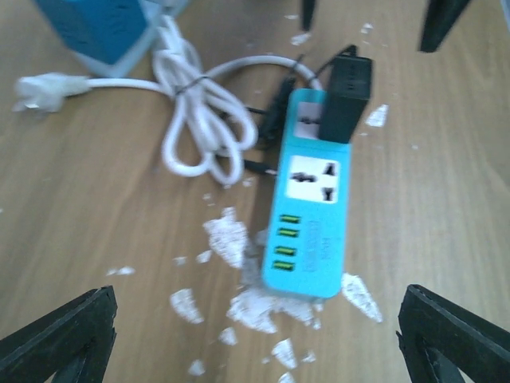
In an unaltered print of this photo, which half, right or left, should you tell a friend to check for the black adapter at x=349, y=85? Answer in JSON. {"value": "right"}
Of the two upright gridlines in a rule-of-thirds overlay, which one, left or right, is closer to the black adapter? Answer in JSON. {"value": "right"}
